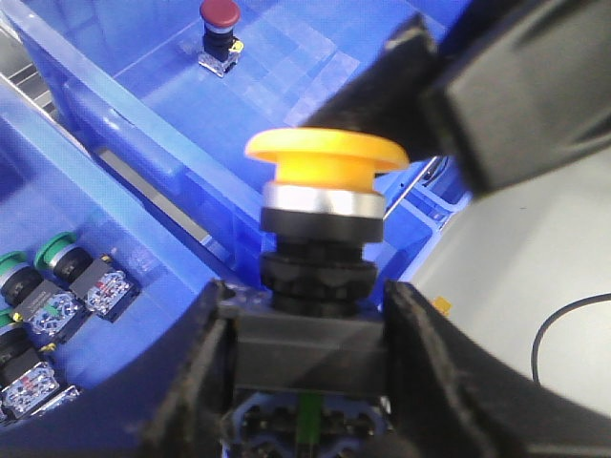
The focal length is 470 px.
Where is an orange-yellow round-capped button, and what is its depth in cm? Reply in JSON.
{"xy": [312, 156], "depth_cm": 10.7}
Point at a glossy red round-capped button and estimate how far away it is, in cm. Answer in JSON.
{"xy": [215, 16], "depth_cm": 46.3}
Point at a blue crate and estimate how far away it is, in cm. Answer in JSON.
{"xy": [183, 104], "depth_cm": 49.8}
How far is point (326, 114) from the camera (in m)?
0.140
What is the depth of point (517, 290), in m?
1.287
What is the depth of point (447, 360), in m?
0.083
